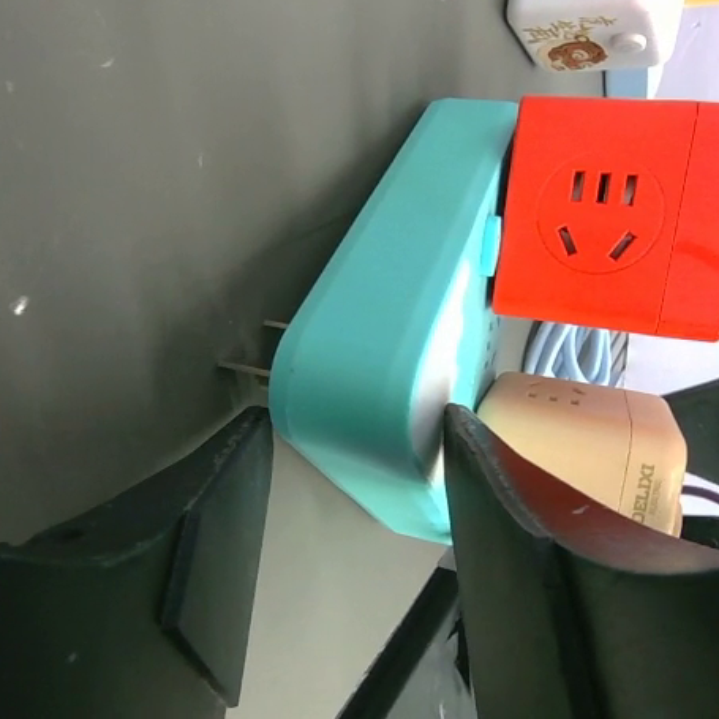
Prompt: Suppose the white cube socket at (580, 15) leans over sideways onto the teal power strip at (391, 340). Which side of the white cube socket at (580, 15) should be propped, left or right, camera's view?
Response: left

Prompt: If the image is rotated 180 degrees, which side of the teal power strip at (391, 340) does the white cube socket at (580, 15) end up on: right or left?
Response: left

